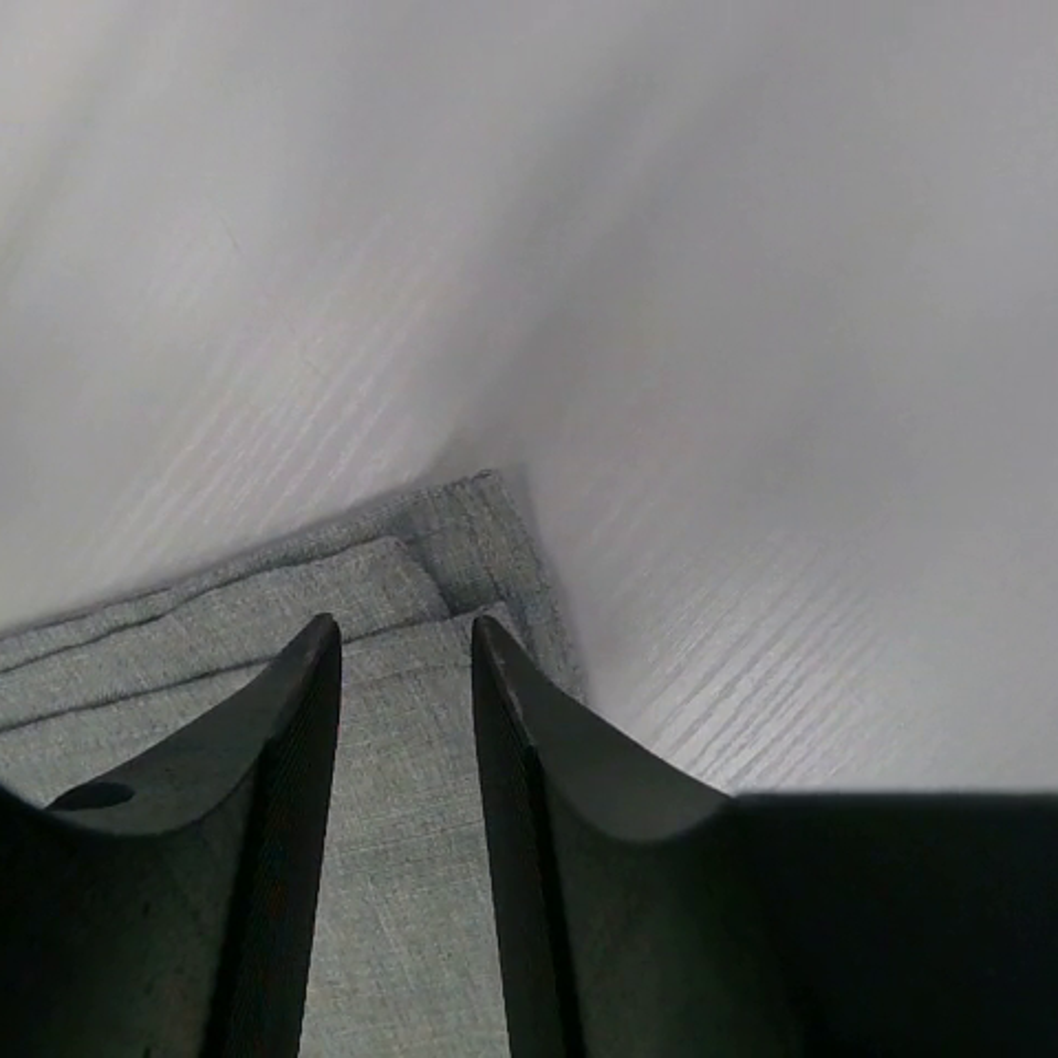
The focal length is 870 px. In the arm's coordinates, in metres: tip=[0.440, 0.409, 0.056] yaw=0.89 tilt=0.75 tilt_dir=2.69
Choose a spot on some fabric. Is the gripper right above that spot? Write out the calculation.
Fabric: at (38, 710)
Where the gripper would land: (437, 586)
Gap right in the image ≈ -0.101 m
Gap up in the image ≈ -0.038 m
Image right, in the arm's axes = (cos(yaw), sin(yaw)) = (cos(0.89), sin(0.89)) = (0.629, 0.777)
Image up, in the arm's axes = (-sin(yaw), cos(yaw)) = (-0.777, 0.629)
Move = gap right * image right + gap up * image up = -0.101 * (0.629, 0.777) + (-0.038) * (-0.777, 0.629) = (-0.034, -0.102) m
Target = tip + move = (0.440, 0.409) + (-0.034, -0.102) = (0.406, 0.307) m
Distance to move = sqrt((-0.034)^2 + (-0.102)^2) = 0.108 m
Lined up (within 0.02 m)? 0.108 >= 0.02, so no
